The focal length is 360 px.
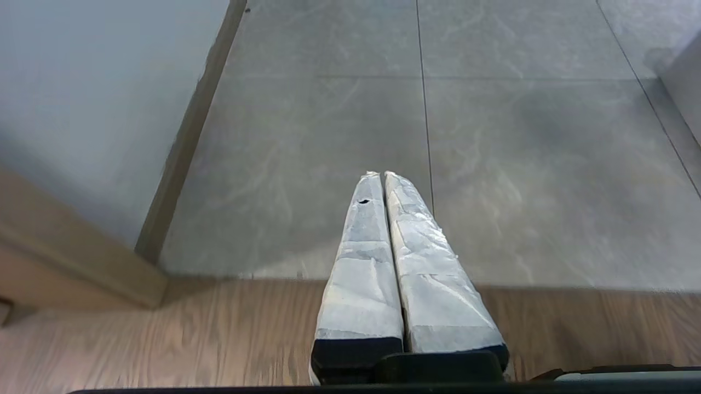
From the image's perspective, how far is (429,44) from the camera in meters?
1.105

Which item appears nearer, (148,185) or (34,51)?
(34,51)

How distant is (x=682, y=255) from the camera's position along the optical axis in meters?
0.733

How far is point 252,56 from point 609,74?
105.0cm

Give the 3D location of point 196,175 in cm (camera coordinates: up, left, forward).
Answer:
(6.7, 37.4, 87.0)

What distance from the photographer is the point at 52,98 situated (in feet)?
1.701

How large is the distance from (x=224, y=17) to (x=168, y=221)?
66.7cm

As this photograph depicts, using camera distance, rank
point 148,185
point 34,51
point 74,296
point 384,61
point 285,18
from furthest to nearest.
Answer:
point 285,18 → point 384,61 → point 148,185 → point 74,296 → point 34,51

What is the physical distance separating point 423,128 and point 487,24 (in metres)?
0.513

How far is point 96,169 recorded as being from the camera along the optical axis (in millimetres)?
605

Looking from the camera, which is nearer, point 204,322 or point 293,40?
point 204,322

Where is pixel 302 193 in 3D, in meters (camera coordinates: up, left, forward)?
(0.022, 0.112, 0.836)

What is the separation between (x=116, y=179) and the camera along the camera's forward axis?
0.653 metres

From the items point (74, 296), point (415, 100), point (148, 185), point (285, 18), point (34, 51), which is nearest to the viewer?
point (34, 51)

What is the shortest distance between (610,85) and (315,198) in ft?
2.915

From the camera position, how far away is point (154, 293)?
0.691m

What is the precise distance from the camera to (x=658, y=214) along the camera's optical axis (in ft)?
2.571

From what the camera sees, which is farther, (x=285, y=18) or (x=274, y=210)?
(x=285, y=18)

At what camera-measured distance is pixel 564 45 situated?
1086mm

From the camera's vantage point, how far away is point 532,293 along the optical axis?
2.305ft

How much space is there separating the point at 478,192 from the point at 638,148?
43.6 cm

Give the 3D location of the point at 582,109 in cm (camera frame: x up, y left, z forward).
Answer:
(25.0, -62.1, 95.0)

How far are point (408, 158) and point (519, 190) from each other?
0.268m
